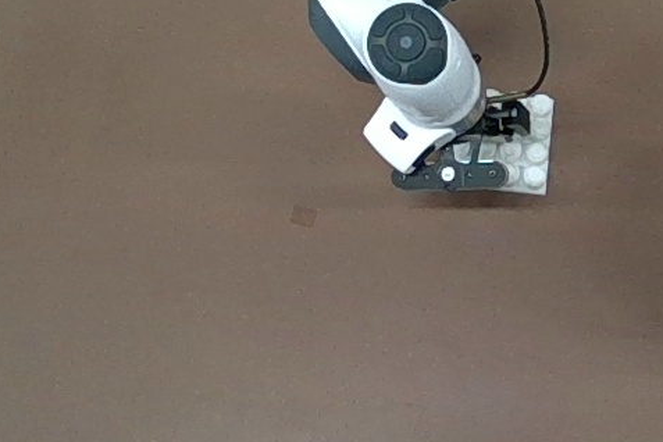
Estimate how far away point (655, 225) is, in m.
1.11
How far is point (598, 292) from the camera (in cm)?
108.2
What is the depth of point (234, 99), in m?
1.16
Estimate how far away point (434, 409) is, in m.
1.03
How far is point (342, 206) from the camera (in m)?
1.12
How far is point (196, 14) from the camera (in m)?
1.20
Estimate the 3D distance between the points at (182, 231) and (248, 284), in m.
0.11
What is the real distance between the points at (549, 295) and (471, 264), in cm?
9.9
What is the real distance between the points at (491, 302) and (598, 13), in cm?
41.6
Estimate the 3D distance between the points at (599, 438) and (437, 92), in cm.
47.1
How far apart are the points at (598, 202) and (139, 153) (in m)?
0.58
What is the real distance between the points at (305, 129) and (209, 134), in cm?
12.2
